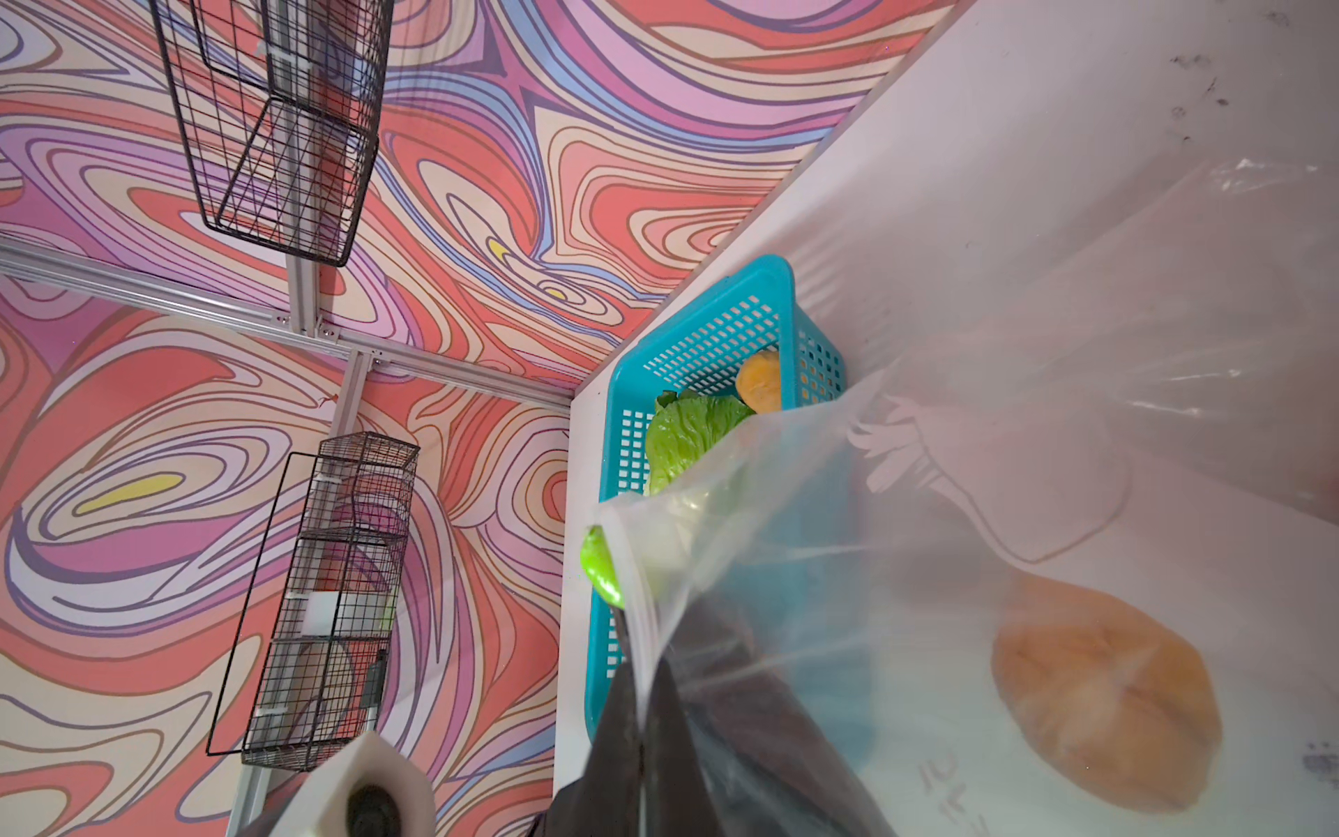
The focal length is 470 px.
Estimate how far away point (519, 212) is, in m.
0.589
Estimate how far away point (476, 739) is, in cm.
70.9
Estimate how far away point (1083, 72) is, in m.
0.285
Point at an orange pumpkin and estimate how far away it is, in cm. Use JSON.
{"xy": [1100, 696], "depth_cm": 19.1}
